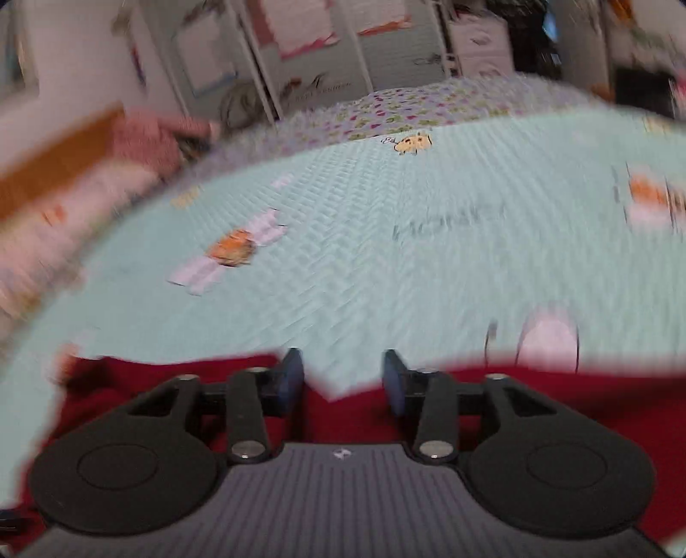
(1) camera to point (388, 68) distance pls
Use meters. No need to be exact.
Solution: 1.71 m
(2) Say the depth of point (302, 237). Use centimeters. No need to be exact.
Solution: 36 cm
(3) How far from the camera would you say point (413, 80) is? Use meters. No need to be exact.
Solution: 1.73 m
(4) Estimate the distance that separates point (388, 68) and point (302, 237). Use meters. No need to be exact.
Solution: 1.92 m
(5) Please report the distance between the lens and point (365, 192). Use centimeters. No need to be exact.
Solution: 40 cm
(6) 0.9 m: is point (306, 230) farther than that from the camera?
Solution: No
